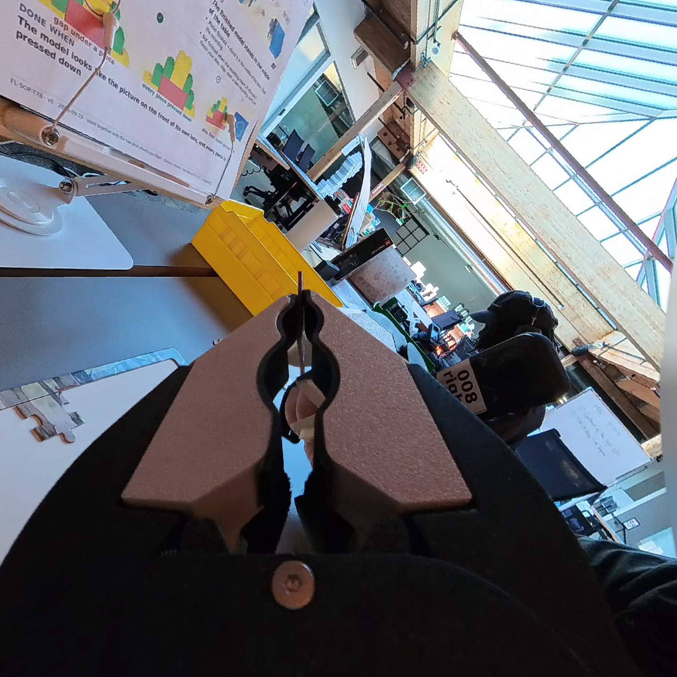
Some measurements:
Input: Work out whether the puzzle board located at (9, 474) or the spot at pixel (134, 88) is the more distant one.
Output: Farther: the spot at pixel (134, 88)
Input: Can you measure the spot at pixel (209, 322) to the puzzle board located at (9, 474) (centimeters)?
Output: I'd say 32.4 centimeters.
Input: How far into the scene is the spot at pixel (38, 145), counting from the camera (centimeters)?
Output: Close to 22.4 centimeters.
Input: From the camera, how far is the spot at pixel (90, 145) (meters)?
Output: That's 0.244 meters.
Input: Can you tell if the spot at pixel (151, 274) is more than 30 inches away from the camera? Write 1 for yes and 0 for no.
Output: 0
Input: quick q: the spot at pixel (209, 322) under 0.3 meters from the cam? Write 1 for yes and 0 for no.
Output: 0
